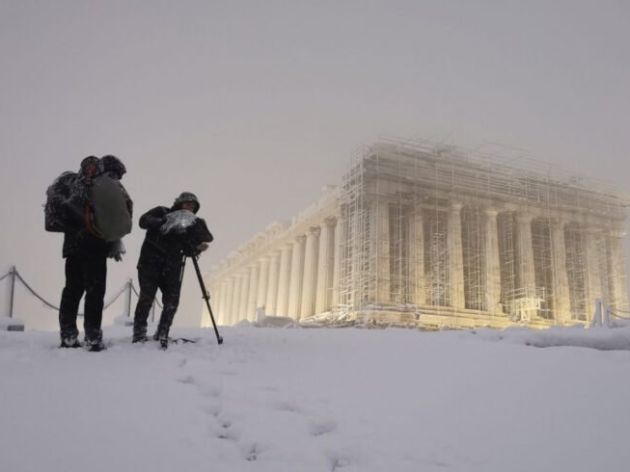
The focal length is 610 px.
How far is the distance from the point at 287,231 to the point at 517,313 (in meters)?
18.2

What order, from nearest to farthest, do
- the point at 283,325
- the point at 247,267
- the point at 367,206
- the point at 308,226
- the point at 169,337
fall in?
the point at 169,337
the point at 283,325
the point at 367,206
the point at 308,226
the point at 247,267

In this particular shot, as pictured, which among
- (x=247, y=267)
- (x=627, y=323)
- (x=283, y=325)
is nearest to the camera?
(x=627, y=323)

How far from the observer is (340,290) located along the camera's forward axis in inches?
1344

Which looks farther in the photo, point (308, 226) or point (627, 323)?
point (308, 226)

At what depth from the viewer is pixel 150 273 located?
7439 millimetres

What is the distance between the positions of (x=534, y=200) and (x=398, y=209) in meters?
8.79

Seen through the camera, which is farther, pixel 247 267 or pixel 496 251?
pixel 247 267

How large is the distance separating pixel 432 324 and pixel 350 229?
7415mm

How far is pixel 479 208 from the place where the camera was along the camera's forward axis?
3569 centimetres

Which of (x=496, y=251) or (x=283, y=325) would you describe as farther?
(x=496, y=251)

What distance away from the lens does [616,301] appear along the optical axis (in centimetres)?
3800

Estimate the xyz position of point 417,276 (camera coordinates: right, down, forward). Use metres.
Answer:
(5.48, 2.20, 32.44)

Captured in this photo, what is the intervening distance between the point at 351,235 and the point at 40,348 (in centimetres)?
2859

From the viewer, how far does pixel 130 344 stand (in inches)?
282

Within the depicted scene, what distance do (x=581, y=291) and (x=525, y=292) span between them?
577 centimetres

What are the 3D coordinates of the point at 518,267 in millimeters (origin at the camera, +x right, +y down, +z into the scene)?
(12392, 1909, 36624)

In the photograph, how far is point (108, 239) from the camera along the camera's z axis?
6761 millimetres

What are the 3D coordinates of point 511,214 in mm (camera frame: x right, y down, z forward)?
(12153, -1341, 37165)

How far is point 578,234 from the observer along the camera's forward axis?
38.8 meters

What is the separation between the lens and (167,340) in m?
7.12

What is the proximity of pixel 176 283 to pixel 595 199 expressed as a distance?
37.9 meters

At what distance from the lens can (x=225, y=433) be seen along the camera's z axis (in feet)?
13.6
